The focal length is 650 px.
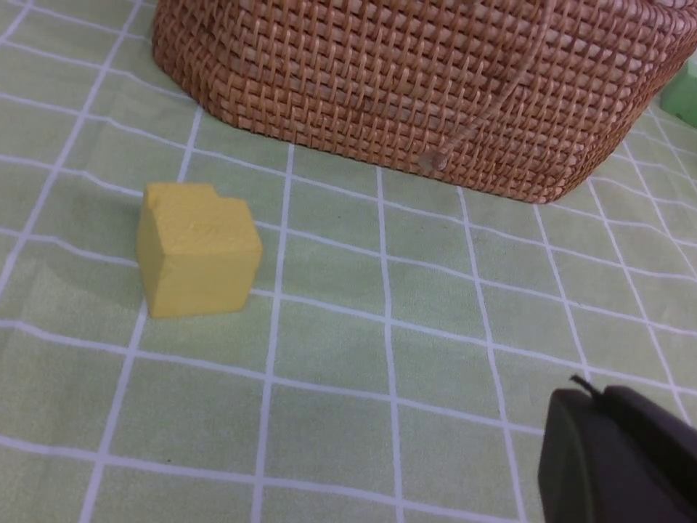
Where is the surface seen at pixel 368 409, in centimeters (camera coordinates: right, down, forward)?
(0.7, 5.4, 23.9)

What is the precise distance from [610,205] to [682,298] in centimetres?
7.5

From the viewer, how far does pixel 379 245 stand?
0.308 m

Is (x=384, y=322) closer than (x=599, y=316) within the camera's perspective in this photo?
Yes

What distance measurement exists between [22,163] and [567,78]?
23.5 centimetres

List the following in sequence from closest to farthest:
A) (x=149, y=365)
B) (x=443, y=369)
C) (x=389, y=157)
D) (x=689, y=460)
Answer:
(x=689, y=460) < (x=149, y=365) < (x=443, y=369) < (x=389, y=157)

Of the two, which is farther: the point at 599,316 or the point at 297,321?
the point at 599,316

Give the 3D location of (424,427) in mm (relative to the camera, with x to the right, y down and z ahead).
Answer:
(28, 62, 244)

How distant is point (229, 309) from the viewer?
9.56 inches

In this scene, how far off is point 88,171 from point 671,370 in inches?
11.44

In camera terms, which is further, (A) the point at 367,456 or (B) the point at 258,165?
(B) the point at 258,165

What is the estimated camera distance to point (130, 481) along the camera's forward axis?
0.187 m

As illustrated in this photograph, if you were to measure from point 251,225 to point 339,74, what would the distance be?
0.107 m

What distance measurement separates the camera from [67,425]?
0.191 metres

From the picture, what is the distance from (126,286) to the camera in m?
0.232

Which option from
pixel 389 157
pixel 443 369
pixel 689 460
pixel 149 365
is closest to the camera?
pixel 689 460

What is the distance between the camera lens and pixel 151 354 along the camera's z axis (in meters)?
0.218

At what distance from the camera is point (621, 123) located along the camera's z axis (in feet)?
1.072

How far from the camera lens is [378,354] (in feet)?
0.854

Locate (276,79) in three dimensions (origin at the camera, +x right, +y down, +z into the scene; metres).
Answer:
(-0.033, -0.083, 0.301)

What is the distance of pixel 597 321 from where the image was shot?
0.337 meters

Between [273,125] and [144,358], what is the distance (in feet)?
0.475

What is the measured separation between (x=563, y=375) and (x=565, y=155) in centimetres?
11.5
